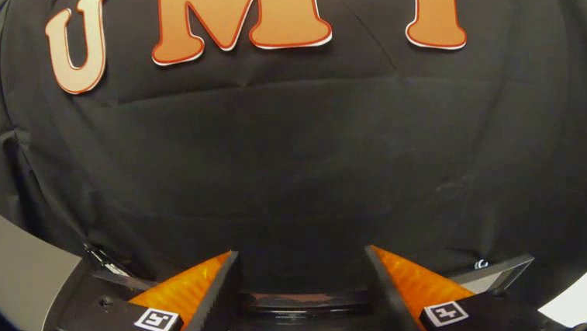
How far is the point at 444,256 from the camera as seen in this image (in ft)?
2.326

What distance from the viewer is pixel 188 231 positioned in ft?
2.222

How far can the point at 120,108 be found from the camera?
487mm

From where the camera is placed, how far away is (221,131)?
51.0 cm

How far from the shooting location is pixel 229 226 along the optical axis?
0.647 metres

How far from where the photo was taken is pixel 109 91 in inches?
18.16

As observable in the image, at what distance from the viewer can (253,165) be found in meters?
0.549

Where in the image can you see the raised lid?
[301,310]

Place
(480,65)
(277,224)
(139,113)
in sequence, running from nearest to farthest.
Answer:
1. (480,65)
2. (139,113)
3. (277,224)

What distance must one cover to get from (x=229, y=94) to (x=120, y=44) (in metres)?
0.314

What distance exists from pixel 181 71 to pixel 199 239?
1.776ft

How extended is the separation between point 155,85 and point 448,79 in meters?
0.631

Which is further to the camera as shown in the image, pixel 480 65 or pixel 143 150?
pixel 143 150

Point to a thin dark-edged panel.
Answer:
(498,273)

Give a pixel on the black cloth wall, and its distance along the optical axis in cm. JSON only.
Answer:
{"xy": [301, 161], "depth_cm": 53.8}

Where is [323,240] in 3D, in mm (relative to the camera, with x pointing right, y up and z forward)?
(81, -236, 653)

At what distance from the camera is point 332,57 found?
421mm

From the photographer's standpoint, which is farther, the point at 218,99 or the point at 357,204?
the point at 357,204

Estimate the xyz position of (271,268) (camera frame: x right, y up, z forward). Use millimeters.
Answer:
(-71, -377, 733)

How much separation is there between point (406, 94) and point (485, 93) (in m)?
0.214

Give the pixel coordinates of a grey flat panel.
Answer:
(18, 270)
